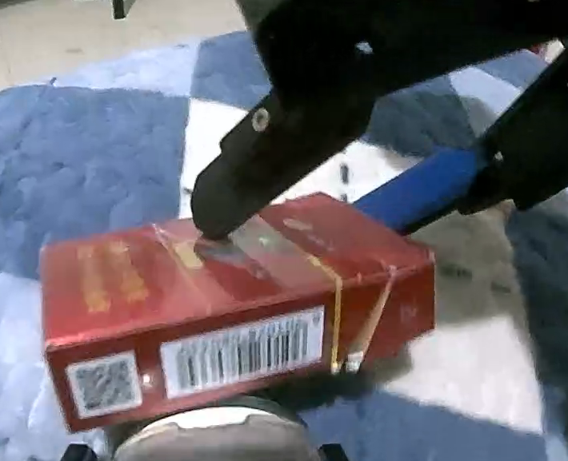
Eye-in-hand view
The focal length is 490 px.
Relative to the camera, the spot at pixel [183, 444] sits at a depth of 8.8 centimeters.
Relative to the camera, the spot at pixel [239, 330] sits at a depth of 10.1 centimeters.
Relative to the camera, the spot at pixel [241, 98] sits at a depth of 21.3 centimeters.
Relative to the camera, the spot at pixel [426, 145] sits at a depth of 22.0 centimeters.
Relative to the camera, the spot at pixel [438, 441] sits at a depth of 13.4 centimeters.
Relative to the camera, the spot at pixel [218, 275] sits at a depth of 11.2 centimeters.
